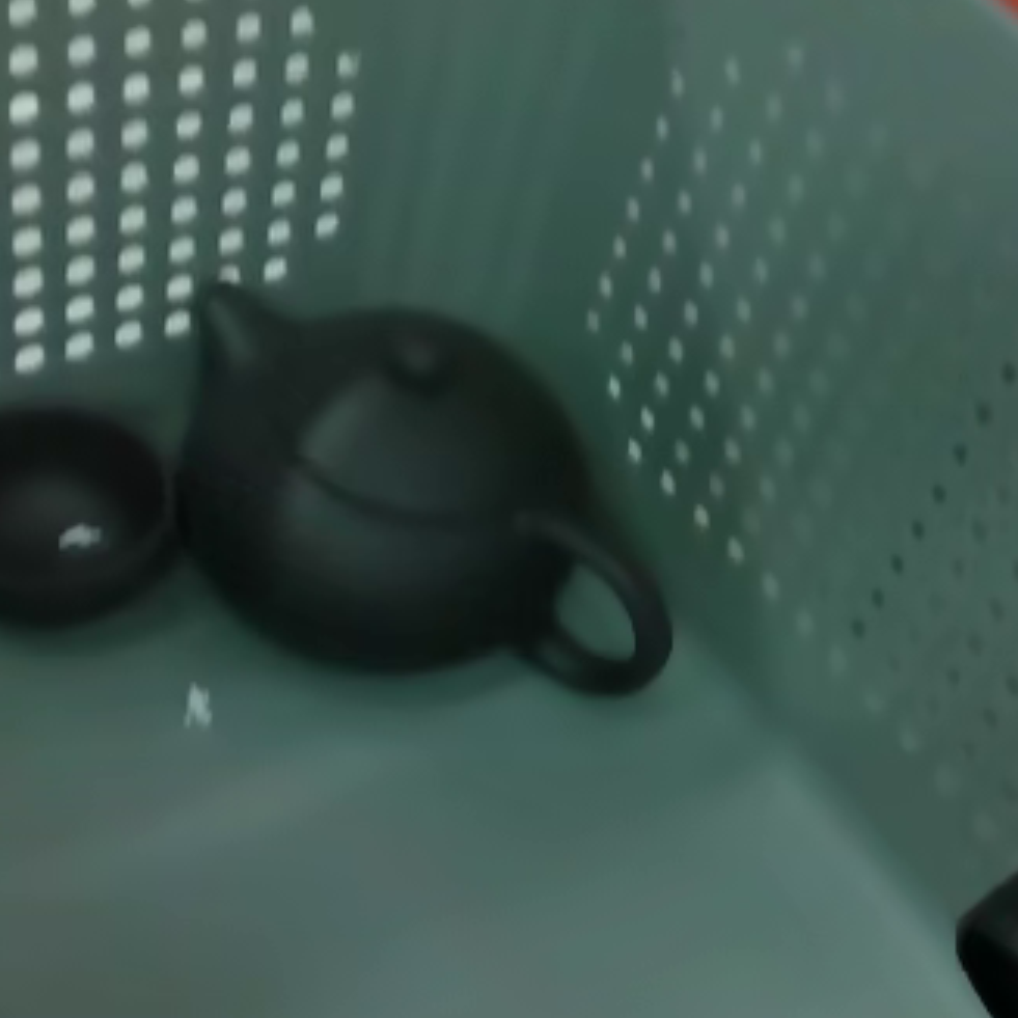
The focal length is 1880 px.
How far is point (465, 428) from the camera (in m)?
0.357
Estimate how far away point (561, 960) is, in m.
0.345
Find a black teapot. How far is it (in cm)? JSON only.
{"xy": [381, 484], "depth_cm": 35.0}
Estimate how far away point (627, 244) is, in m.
0.366
